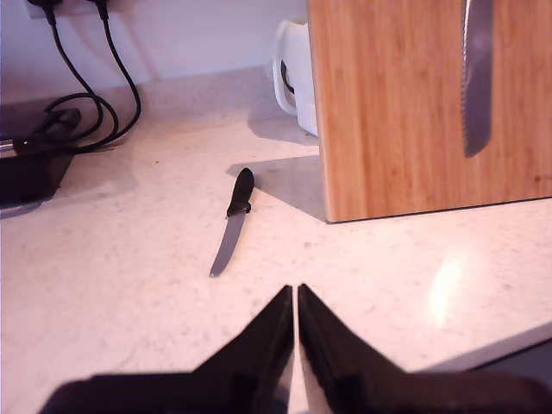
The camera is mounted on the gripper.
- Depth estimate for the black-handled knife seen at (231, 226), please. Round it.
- About 39 centimeters from the camera.
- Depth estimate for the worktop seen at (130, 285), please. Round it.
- About 32 centimeters from the camera.
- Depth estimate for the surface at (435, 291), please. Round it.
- About 29 centimeters from the camera.
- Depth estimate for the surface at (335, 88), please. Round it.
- About 34 centimeters from the camera.
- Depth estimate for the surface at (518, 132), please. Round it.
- About 39 centimeters from the camera.
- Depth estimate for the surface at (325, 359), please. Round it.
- About 8 centimeters from the camera.
